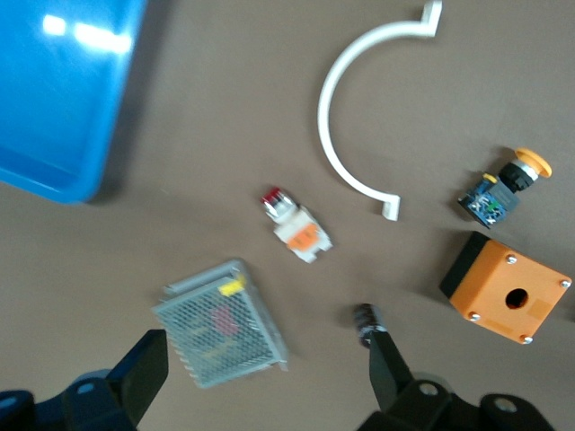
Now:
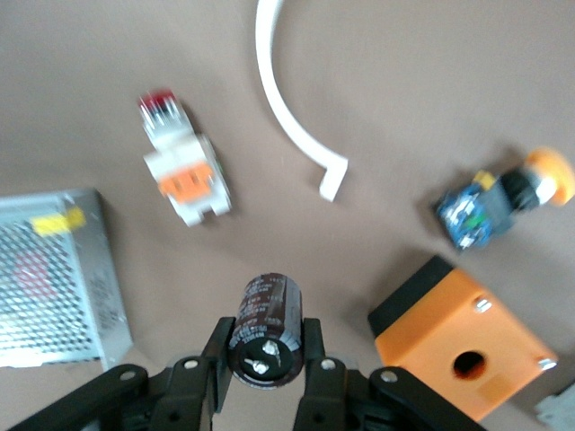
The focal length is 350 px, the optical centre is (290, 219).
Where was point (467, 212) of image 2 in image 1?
[485, 202]
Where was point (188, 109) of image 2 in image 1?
[288, 193]
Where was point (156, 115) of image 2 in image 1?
[276, 204]
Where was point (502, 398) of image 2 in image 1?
[546, 313]
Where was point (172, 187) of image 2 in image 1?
[296, 243]
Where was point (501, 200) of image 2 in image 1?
[506, 187]
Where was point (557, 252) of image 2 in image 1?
[558, 205]
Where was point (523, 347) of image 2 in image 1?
[548, 277]
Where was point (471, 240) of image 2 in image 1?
[494, 218]
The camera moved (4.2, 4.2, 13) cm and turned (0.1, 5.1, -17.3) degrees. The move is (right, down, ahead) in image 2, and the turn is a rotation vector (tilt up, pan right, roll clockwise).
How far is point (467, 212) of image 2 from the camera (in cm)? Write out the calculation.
Match in image 1: (485, 202)
Lens distortion: small
With the camera's turn undone = (485, 202) rotated by (-0.1, -5.1, 17.3) degrees = (443, 255)
Shift in y = 255 - 212 = 43 px
Pixels from centre = 255 - 219 = 36 px
Depth = (focal length * move down - pixels from centre * move ahead) / shift = (350 * 4.2 - 36 * 13) / 43 = (1470 - 468) / 43 = 1002 / 43 = 23.3 cm
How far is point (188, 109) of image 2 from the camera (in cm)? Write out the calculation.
Match in image 1: (288, 193)
Lens distortion: small
With the camera's turn undone = (288, 193) rotated by (-0.1, -5.1, 17.3) degrees = (265, 189)
Shift in y = 189 - 109 = 80 px
Pixels from centre = 189 - 219 = -30 px
Depth = (focal length * move down - pixels from centre * move ahead) / shift = (350 * 4.2 - (-30) * 13) / 80 = (1470 - (-390)) / 80 = 1860 / 80 = 23.2 cm
